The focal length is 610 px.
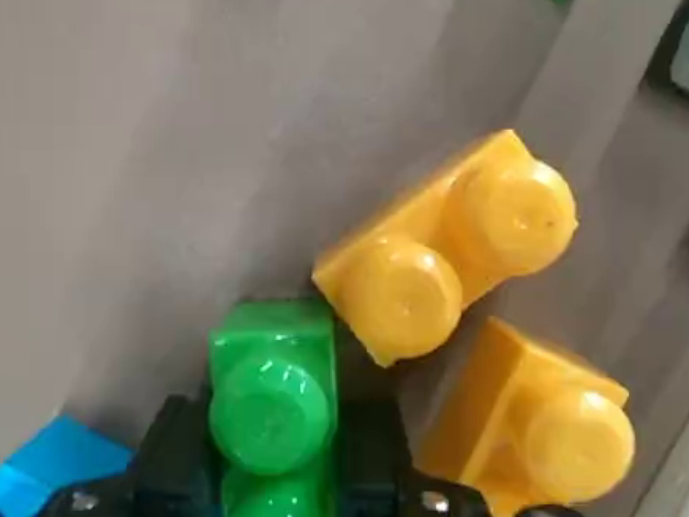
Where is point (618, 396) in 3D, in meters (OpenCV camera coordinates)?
(0.069, 0.035, 0.159)

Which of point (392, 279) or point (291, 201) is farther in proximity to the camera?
point (291, 201)

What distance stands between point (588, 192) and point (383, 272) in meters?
0.090

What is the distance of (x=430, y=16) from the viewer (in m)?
0.184

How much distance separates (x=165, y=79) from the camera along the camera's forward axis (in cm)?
18.4

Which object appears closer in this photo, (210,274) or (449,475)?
(449,475)

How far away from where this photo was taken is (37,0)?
180 millimetres

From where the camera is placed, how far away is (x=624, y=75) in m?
0.188

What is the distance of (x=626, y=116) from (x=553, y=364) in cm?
8.5

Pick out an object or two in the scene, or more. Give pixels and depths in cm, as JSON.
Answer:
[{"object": "green block", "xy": [272, 440], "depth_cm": 12.7}]

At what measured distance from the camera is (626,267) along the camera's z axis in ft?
0.639

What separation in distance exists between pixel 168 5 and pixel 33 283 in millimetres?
97

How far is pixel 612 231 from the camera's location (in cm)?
19.3

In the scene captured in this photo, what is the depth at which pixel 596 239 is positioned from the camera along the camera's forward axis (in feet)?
0.635

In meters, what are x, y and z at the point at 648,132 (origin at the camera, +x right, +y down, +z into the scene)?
(0.094, -0.039, 0.190)

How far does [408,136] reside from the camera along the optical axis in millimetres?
188

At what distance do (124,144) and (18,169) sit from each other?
35 mm

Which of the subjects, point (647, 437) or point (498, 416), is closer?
point (498, 416)
